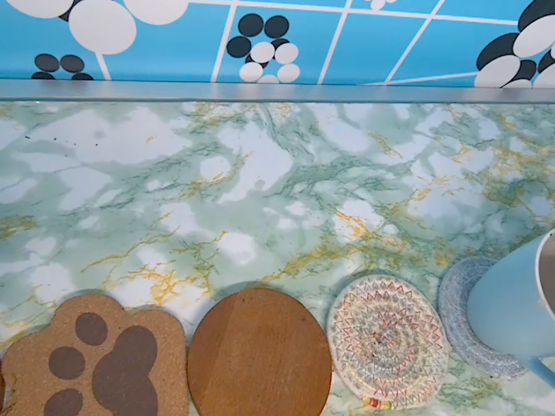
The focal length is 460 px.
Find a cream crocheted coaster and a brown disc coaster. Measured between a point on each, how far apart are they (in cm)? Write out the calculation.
Cream crocheted coaster: at (388, 342), depth ≈ 37.8 cm
Brown disc coaster: at (259, 367), depth ≈ 34.2 cm
Difference in the image plane ≈ 10.5 cm
Depth difference = 37.8 − 34.2 = 3.6 cm
Distance = √(difference in the image plane² + depth difference²) = √(10.5² + 3.6²) = 11.1 cm
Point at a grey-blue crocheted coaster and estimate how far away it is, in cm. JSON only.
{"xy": [456, 305], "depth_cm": 40.7}
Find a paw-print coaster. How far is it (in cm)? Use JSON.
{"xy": [97, 388], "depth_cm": 31.6}
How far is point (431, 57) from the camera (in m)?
0.527
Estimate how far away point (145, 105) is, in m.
0.426
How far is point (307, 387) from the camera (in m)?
0.344
